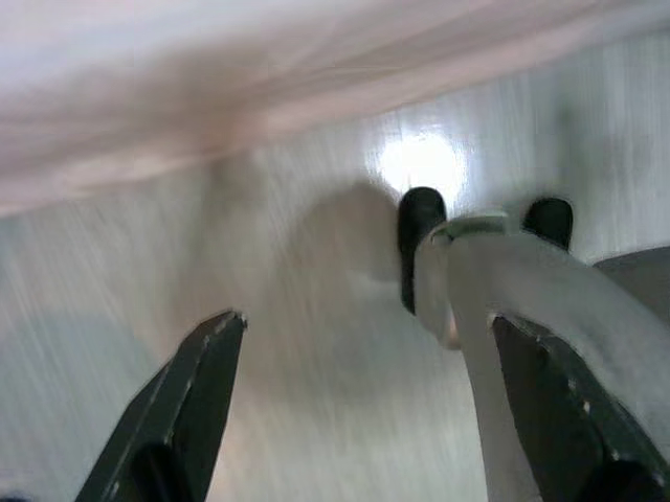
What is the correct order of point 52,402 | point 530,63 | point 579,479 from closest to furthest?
point 579,479 < point 530,63 < point 52,402

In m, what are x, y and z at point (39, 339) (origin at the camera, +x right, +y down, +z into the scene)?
(-0.470, 0.141, 0.670)

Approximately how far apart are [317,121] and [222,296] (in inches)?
11.69

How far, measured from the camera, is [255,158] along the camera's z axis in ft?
1.974

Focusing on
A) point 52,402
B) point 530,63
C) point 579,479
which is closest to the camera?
point 579,479

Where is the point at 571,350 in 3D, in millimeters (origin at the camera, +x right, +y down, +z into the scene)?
(48, 21, 86)

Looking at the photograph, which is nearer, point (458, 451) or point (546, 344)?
point (546, 344)

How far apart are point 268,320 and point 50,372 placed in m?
0.366

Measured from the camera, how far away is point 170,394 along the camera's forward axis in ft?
0.245

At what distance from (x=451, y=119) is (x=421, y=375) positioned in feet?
1.303

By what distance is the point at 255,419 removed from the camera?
0.702m

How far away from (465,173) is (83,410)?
711 millimetres

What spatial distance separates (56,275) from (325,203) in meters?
0.426

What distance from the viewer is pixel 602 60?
563 mm

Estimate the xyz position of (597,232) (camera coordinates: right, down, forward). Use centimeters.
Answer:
(37.6, -2.5, 61.1)

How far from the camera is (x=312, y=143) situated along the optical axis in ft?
1.960

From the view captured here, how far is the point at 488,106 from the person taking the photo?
1.883 ft

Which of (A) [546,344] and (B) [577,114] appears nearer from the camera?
(A) [546,344]

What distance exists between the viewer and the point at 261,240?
0.630 m

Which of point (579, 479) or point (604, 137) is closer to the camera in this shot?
point (579, 479)

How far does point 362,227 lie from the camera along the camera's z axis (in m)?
0.627

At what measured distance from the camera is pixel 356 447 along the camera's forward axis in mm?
716

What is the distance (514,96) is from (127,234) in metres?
0.587
